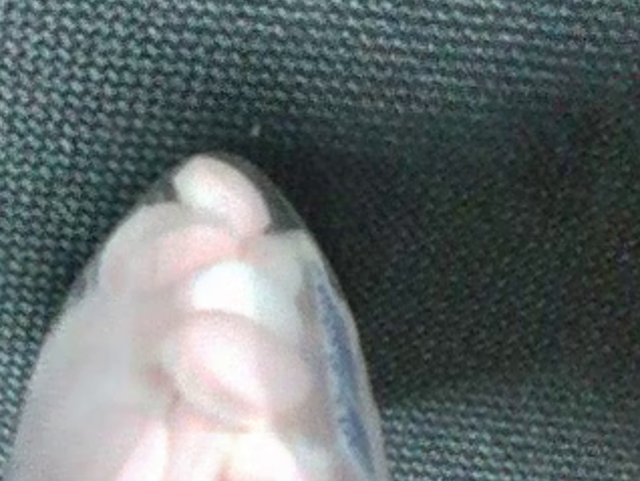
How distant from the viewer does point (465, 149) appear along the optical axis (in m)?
0.141

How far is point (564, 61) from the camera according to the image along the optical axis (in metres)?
0.137

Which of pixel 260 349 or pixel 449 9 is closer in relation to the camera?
pixel 260 349

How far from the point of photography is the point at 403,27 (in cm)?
13.4

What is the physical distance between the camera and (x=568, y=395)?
0.156 metres

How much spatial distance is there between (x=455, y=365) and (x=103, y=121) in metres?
0.053

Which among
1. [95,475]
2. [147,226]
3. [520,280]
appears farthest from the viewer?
[520,280]

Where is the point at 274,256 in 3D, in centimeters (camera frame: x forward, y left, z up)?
(12.4, 0.5, -0.2)

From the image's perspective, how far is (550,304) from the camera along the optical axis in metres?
0.150

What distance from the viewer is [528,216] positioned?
14.5 centimetres

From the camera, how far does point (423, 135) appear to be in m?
0.140

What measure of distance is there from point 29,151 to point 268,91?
0.028m

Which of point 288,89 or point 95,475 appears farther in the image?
point 288,89

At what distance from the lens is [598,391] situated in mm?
156

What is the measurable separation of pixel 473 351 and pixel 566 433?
0.69 inches

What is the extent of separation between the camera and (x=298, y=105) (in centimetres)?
13.7

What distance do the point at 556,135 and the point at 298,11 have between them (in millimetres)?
33

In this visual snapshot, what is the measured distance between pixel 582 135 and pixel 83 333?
6.1 cm

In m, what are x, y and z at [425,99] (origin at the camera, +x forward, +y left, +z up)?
(0.138, -0.012, 0.016)

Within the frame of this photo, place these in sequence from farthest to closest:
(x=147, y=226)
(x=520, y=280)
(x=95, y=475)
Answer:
(x=520, y=280) > (x=147, y=226) > (x=95, y=475)

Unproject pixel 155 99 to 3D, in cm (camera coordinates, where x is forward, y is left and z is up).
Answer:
(13.6, 1.8, 1.6)

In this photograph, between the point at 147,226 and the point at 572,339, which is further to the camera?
the point at 572,339
